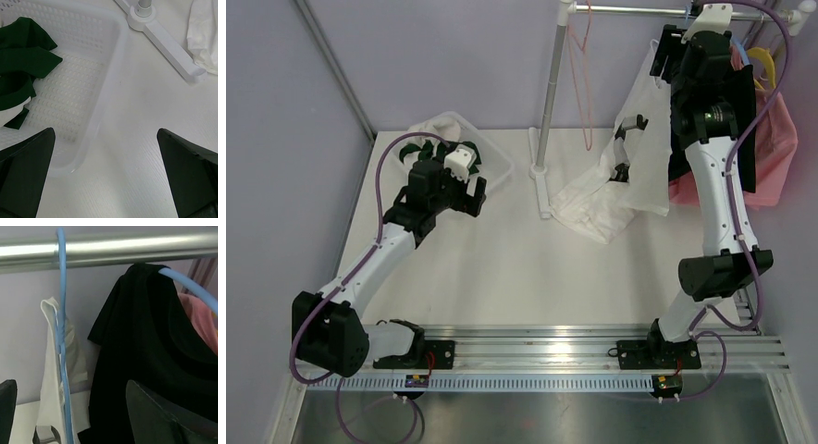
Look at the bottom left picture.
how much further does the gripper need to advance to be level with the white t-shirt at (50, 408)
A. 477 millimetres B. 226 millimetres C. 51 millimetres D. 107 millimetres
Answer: D
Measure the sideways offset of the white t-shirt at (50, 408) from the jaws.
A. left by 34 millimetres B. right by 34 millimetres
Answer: A
